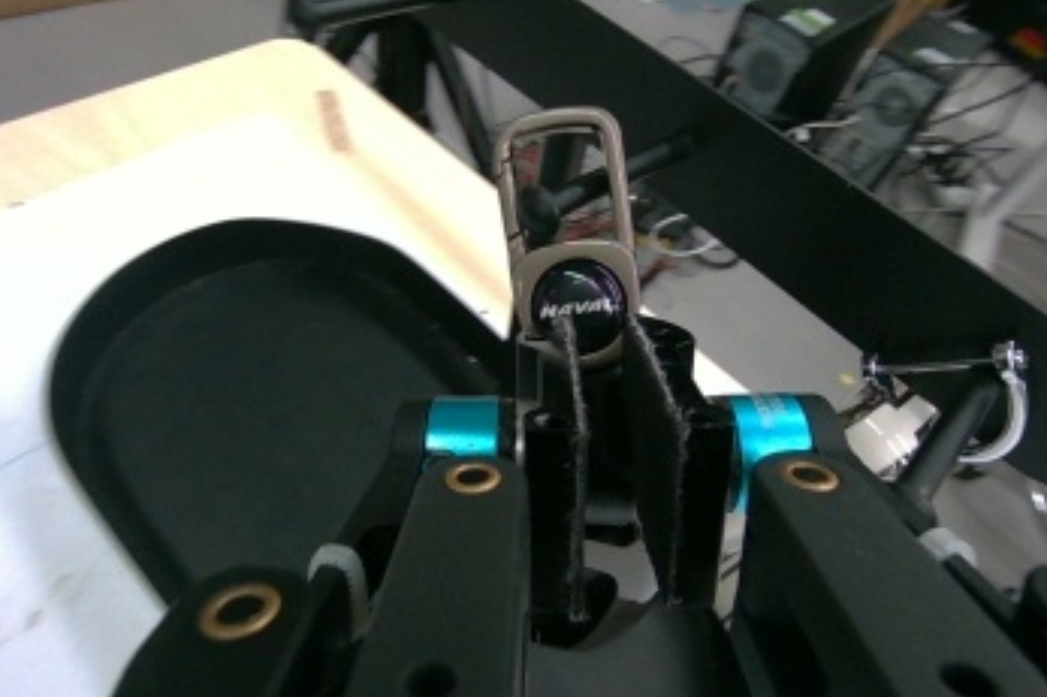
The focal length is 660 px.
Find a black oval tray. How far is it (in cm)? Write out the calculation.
Location: (248, 351)
Edges: (106, 516), (392, 252)
Size in the image = sqrt((392 - 106)^2 + (516 - 252)^2) = 389 px
Physical size ≈ 15.2 cm
Distance from the camera = focal length * physical size / size in the image = 660 * 15.2 / 389 = 25.8 cm
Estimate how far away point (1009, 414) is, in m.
0.102
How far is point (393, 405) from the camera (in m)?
0.281
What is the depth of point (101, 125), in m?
0.379
